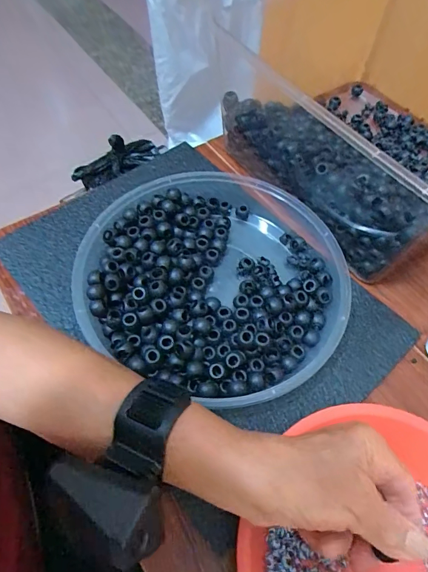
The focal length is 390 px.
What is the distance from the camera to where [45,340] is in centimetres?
26.2

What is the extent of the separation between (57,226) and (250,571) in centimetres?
33.8

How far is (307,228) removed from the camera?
1.312ft

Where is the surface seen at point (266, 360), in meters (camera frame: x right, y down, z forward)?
(0.044, 0.062, 0.321)

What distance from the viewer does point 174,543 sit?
27.2 centimetres

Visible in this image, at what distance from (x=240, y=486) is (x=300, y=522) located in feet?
0.118

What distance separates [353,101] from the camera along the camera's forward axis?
58.5 cm

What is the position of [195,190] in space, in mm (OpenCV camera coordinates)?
(-19, -99, 403)

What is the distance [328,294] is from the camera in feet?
1.144

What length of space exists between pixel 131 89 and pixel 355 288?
1.343 metres

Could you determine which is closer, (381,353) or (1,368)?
(1,368)

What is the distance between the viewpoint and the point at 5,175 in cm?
151.5

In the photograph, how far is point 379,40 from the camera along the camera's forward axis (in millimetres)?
551

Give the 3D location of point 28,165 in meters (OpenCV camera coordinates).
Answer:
(-0.718, -0.465, 1.494)

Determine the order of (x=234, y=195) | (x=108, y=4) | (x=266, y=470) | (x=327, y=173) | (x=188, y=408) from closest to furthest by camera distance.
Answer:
1. (x=266, y=470)
2. (x=188, y=408)
3. (x=327, y=173)
4. (x=234, y=195)
5. (x=108, y=4)

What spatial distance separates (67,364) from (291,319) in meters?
0.192

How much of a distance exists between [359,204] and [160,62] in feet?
2.411

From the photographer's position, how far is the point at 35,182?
4.993 ft

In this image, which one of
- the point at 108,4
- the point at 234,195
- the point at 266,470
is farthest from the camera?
the point at 108,4

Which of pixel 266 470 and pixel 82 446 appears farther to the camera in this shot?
pixel 82 446

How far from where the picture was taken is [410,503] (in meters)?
0.234

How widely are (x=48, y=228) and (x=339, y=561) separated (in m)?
0.376

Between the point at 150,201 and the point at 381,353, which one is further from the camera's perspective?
the point at 150,201
